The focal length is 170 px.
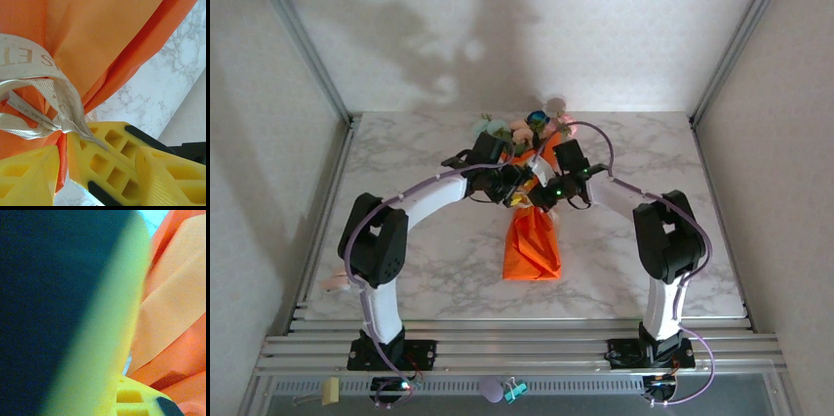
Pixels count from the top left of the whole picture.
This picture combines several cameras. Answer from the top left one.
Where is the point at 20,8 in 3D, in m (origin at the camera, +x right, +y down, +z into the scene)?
(-0.044, -0.051, 0.087)

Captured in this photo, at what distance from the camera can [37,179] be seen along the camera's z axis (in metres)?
0.063

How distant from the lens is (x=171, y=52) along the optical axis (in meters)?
0.335

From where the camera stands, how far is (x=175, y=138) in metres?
0.621

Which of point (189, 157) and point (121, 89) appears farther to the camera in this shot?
point (121, 89)

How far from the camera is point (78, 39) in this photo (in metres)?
0.099

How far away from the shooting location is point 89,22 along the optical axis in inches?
3.74

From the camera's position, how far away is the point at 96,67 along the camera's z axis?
0.372 feet

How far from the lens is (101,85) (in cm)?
13.4

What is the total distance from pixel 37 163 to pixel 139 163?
0.051m

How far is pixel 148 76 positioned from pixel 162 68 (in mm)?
44

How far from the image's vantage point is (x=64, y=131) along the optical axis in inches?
4.19

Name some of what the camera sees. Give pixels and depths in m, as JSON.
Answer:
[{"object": "orange paper", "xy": [101, 43], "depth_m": 0.104}, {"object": "cream ribbon", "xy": [23, 60], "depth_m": 0.082}]

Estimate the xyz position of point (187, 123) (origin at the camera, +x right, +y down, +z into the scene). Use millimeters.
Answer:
(302, 74, 609)

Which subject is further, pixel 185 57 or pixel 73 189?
pixel 185 57

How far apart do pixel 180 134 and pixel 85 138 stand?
1.944ft

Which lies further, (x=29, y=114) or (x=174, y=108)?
(x=174, y=108)

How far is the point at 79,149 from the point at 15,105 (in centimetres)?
6.2
